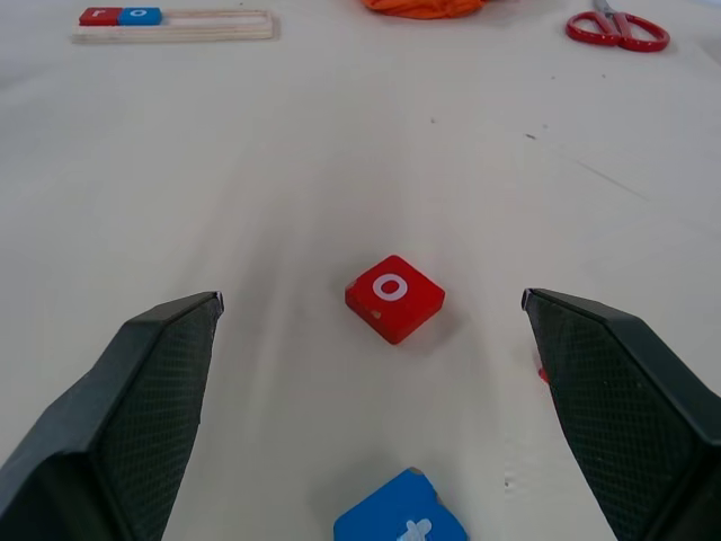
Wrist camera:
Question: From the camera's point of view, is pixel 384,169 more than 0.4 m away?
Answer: No.

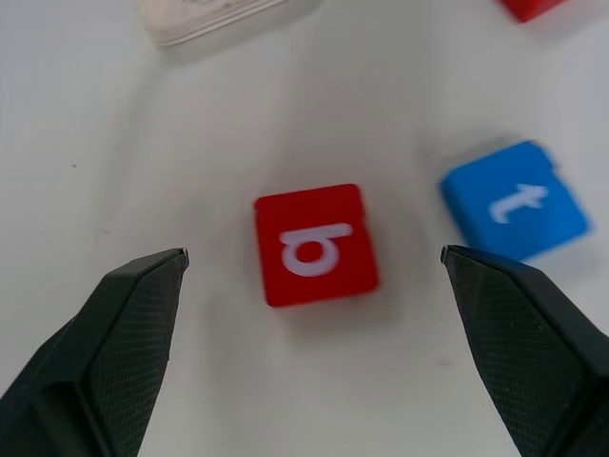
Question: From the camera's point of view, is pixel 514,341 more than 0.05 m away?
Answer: Yes.

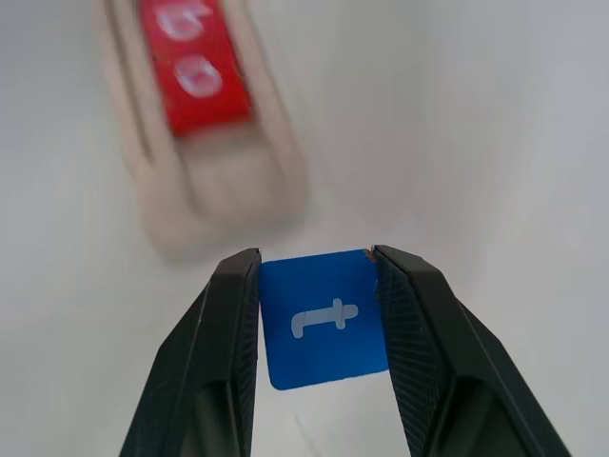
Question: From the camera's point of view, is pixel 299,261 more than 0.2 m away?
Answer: No.

